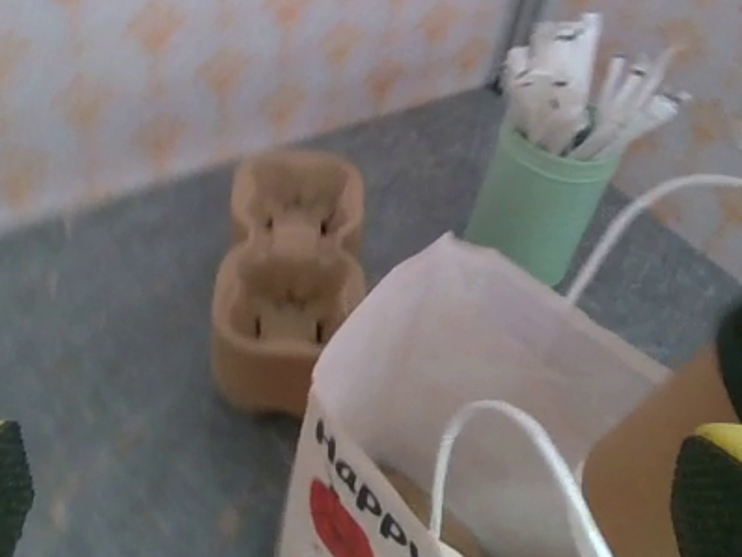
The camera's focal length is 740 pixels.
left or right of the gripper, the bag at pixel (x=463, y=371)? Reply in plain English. Should be right.
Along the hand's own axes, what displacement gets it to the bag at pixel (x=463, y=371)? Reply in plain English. Move the gripper 6.0 cm to the right, 18.8 cm down and 24.2 cm forward.
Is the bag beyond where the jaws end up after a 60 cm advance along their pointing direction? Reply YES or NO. NO
